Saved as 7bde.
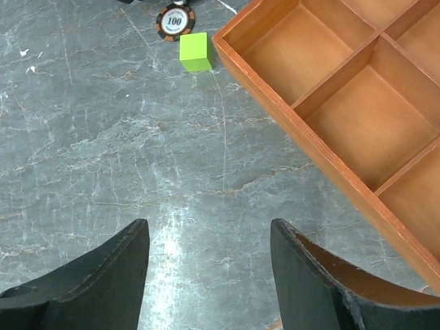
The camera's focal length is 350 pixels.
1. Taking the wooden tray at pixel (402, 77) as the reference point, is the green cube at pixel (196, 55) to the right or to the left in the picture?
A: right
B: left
B
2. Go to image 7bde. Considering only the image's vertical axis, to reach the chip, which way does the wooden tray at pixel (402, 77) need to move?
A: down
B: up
B
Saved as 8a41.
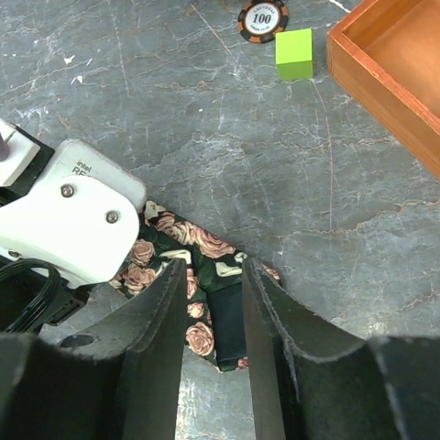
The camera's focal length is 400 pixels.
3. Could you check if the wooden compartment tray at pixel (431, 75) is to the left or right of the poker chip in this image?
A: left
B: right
B
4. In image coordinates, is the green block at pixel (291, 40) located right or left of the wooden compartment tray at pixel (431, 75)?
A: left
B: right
A
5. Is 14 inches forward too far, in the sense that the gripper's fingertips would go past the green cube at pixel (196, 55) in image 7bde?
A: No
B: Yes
B
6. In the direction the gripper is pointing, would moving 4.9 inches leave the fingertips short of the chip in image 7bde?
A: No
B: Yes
B
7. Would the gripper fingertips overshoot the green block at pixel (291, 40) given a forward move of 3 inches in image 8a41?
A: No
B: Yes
A
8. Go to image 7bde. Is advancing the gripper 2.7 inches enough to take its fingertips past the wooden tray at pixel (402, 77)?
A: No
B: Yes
A
